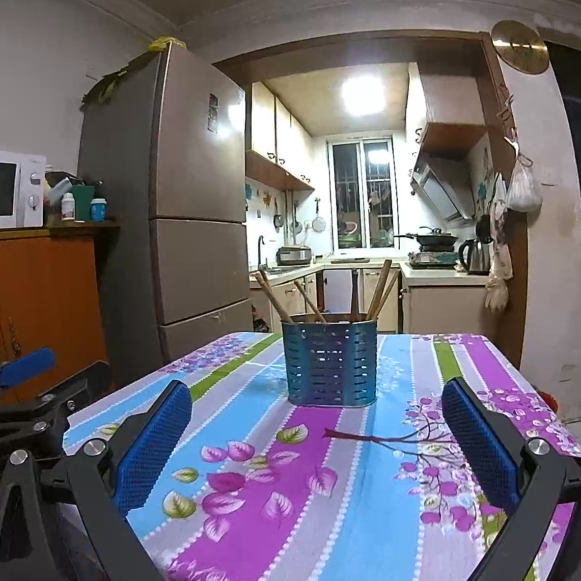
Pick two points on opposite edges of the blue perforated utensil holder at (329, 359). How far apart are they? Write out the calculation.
Actual span ≈ 14.1 cm
Edge pixels: (285, 360), (376, 360)
Apparent span = 376 - 285 = 91 px
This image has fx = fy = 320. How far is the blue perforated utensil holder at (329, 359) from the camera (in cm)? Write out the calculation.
Depth = focal length · actual span / apparent span = 320 · 14.1 / 91 = 49.6 cm
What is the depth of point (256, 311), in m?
1.88
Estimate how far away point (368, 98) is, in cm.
246.4
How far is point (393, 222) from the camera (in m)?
3.56
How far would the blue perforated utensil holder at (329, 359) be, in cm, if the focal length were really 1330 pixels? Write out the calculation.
Depth = focal length · actual span / apparent span = 1330 · 14.1 / 91 = 206.1 cm
